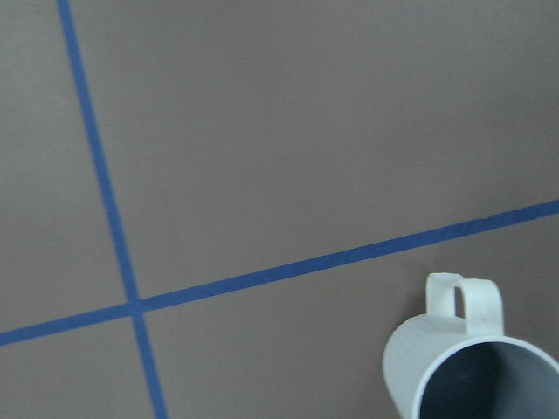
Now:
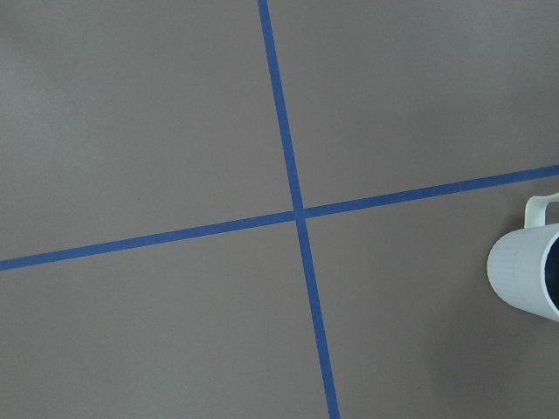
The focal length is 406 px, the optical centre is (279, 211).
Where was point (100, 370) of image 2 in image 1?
out of view
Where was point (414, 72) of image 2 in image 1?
[276, 108]
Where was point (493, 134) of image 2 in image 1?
[383, 185]
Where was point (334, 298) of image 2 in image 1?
[186, 417]
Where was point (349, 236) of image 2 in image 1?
[202, 333]
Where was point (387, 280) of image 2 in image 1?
[253, 390]
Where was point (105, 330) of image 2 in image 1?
out of view
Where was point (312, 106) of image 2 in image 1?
[146, 162]
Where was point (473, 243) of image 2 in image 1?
[363, 334]
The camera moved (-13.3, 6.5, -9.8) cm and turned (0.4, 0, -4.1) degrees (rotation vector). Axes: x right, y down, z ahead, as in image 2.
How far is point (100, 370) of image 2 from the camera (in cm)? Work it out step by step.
Match in image 1: out of view, so can't triangulate
Depth: about 40.1 cm
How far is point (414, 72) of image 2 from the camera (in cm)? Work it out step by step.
Match in image 1: (276, 108)
Lens distortion: small
Corrected for the turn = (276, 108) rotated by (-0.4, 0, 4.1) degrees = (283, 111)
Parallax in x = 283 - 414 = -131 px
Pixels from centre = 283 - 279 = 4 px
Depth = (focal length * move right - pixels from centre * move ahead) / parallax = (406 * (-13.3) - 4 * (-9.8)) / (-131) = (-5399.8 - (-39.2)) / (-131) = -5360.6 / (-131) = 40.9 cm
